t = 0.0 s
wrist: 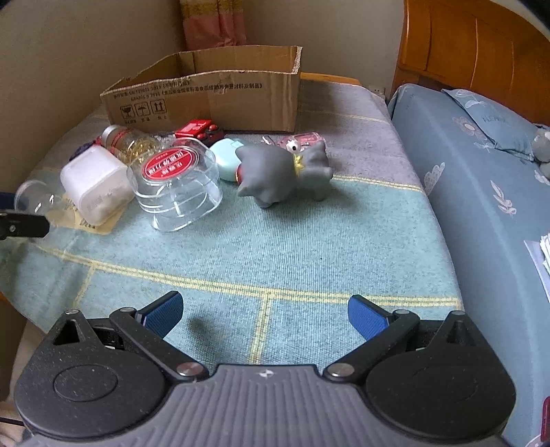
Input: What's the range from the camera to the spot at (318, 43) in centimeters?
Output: 93.0 centimetres
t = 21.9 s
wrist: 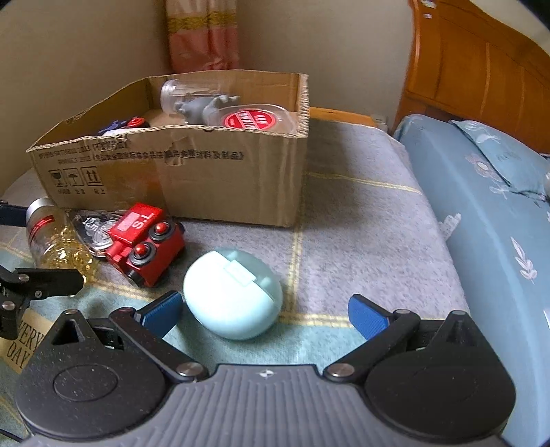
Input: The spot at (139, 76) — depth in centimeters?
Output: 59.1 centimetres
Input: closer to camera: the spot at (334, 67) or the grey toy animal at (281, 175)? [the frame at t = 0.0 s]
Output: the grey toy animal at (281, 175)
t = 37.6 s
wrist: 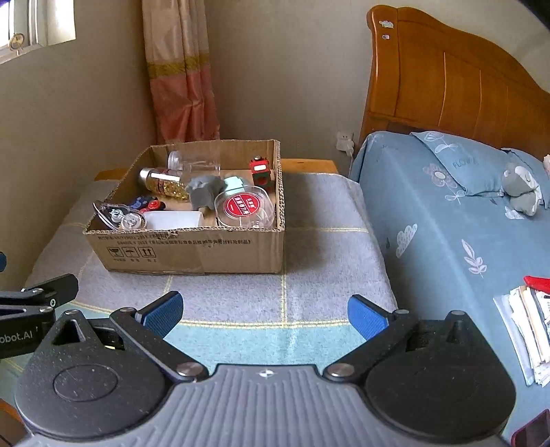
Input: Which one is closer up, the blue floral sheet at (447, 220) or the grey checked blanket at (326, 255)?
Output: the grey checked blanket
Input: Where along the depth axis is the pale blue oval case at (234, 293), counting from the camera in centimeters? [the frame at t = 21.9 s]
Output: 13.0 centimetres
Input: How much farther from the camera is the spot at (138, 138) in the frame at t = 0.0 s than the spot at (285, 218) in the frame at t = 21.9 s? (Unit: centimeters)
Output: 4.9 centimetres
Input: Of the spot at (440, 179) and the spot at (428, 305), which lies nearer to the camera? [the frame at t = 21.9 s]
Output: the spot at (428, 305)
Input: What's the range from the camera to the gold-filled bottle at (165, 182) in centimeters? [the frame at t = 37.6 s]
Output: 38.0 centimetres
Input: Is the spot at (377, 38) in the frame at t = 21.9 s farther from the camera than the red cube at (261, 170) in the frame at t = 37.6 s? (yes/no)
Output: yes
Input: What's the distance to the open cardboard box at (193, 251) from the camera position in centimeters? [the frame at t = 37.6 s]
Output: 28.4 centimetres
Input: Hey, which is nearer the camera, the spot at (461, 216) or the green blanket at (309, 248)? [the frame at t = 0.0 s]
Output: the green blanket at (309, 248)
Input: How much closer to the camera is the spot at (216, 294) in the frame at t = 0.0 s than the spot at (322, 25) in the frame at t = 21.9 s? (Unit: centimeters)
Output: 59.8 centimetres
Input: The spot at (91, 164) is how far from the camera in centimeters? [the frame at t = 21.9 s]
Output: 15.7 centimetres
